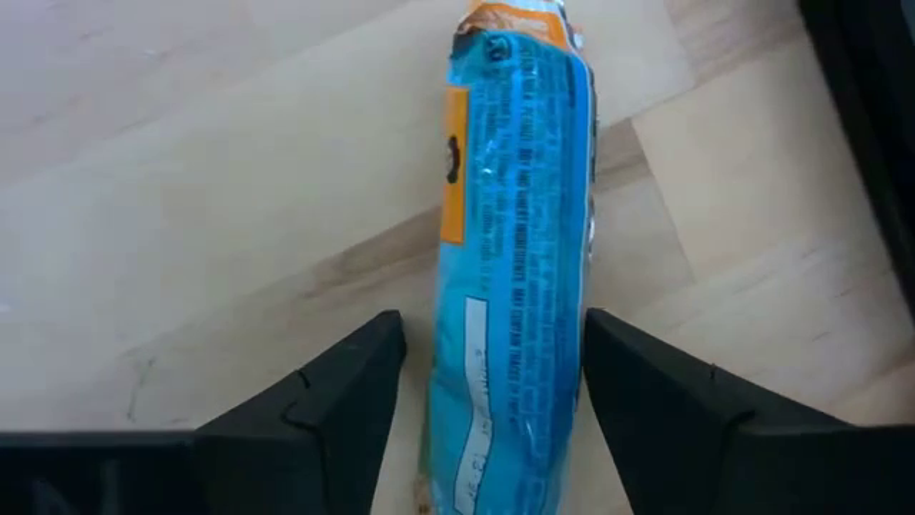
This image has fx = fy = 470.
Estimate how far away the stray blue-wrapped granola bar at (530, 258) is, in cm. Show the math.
Actual span ≈ 2.8 cm
Edges: (441, 253), (585, 262)
Span in the image = √((585 - 441)² + (262 - 253)²) = 144 px
Distance = focal length × actual span / span in the image = 470 × 2.8 / 144 = 9.1 cm
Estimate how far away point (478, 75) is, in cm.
8.5
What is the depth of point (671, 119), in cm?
10.8
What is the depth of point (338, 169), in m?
0.105
